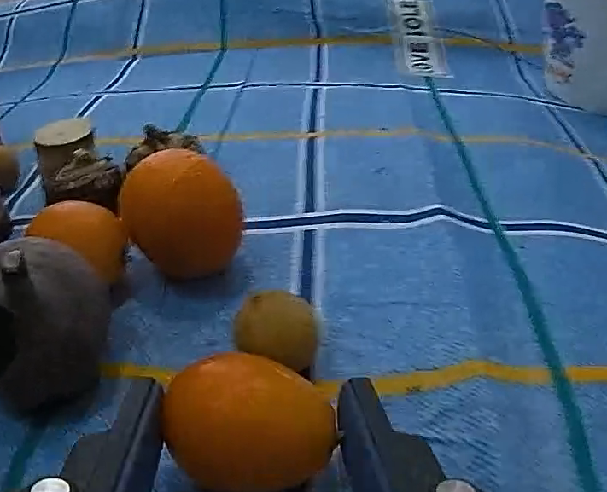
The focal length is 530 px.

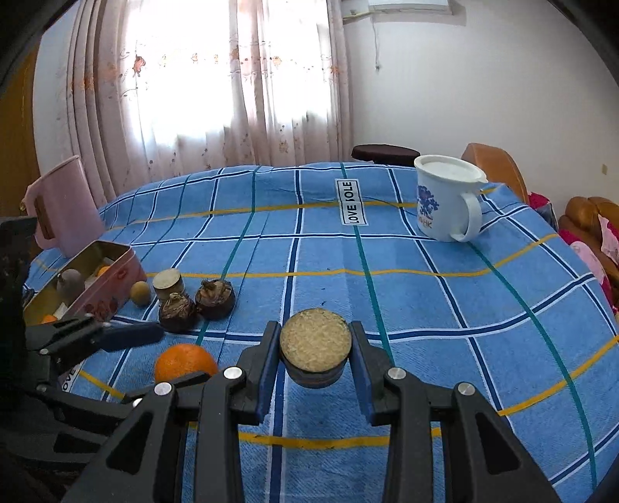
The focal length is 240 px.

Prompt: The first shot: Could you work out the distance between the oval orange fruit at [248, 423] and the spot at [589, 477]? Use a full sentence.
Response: As the crow flies, the oval orange fruit at [248, 423] to the spot at [589, 477] is 91 mm.

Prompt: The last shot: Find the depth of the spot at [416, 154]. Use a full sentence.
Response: The camera is separated from the spot at [416, 154] by 1689 mm.

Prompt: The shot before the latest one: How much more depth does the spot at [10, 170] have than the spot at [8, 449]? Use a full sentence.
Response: Relative to the camera, the spot at [10, 170] is deeper than the spot at [8, 449] by 119 mm.

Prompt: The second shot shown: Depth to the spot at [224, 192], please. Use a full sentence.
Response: The spot at [224, 192] lies at roughly 385 mm from the camera.

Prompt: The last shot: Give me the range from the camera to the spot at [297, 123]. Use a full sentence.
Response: The spot at [297, 123] lies at roughly 1626 mm from the camera.

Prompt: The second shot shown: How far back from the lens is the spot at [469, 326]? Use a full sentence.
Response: The spot at [469, 326] appears at a camera distance of 171 mm.

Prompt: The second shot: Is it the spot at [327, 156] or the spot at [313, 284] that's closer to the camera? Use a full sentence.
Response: Looking at the spot at [327, 156] and the spot at [313, 284], the camera sits closer to the spot at [313, 284].

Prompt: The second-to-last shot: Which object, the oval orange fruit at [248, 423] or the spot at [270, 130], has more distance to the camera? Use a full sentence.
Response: Between the oval orange fruit at [248, 423] and the spot at [270, 130], the object deeper in the scene is the spot at [270, 130].

